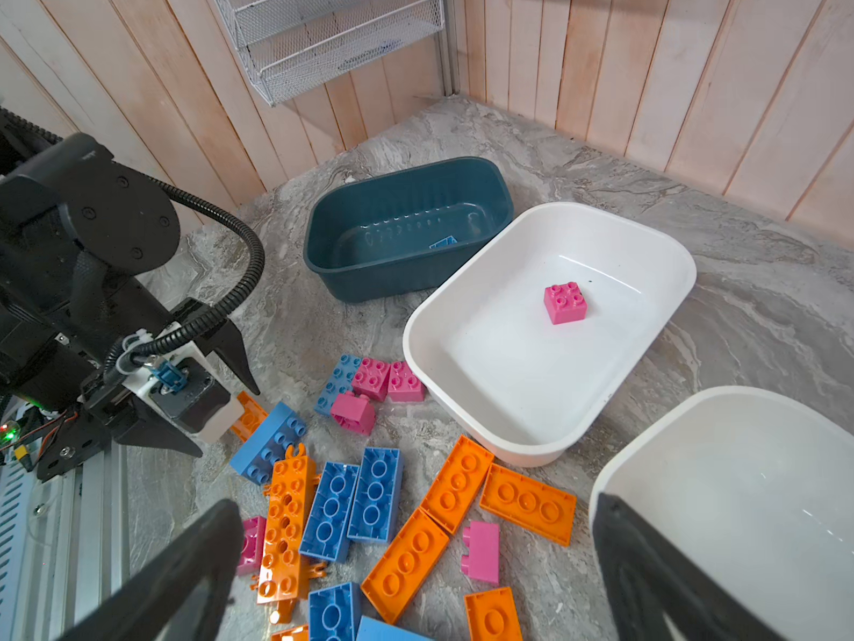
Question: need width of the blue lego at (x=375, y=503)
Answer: About 3.6 centimetres

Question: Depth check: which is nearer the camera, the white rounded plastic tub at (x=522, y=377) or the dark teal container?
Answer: The white rounded plastic tub

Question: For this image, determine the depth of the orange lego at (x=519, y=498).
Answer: About 26.8 centimetres

